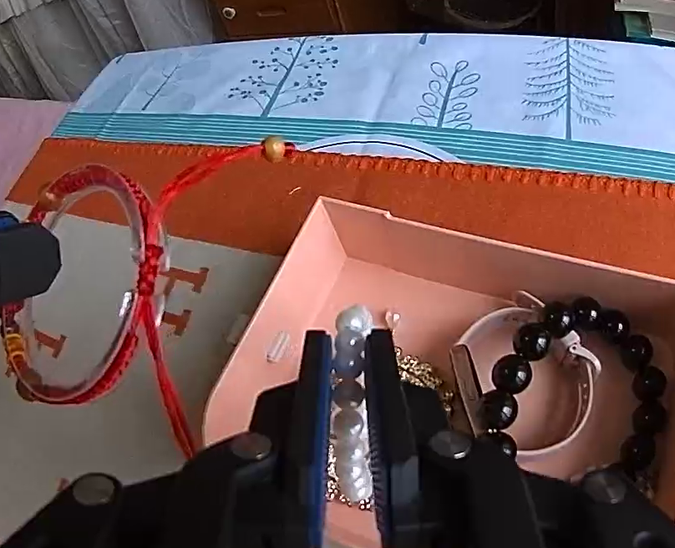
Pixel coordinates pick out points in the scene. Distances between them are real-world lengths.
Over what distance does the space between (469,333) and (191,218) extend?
0.192 m

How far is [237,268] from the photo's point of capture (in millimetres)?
285

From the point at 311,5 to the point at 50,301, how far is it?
996mm

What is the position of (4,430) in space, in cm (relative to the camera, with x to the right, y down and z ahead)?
(-21.1, 10.7, 26.6)

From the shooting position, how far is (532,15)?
1.007 metres

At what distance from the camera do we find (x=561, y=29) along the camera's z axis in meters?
0.885

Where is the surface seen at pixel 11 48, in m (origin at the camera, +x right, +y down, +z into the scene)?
(-1.098, -0.712, 1.323)

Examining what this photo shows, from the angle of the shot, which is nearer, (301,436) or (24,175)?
(301,436)

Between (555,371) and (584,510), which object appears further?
(555,371)

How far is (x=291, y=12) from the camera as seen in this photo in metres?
1.101

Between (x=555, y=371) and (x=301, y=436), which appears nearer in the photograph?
(x=301, y=436)

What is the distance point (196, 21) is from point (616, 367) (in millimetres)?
1367

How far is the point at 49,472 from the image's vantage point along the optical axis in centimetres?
24.4

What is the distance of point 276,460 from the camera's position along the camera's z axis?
0.081m

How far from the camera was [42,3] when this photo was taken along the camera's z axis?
3.732 ft

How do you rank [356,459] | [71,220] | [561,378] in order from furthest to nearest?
1. [71,220]
2. [561,378]
3. [356,459]

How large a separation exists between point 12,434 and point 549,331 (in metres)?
0.306

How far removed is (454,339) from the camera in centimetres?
22.8

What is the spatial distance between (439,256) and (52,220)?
0.159 meters

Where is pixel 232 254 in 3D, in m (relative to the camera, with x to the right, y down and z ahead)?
(-0.060, -0.011, 0.290)

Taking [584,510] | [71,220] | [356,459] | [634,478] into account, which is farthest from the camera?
[71,220]

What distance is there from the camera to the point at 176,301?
284 millimetres

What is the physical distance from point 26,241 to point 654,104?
0.337 m
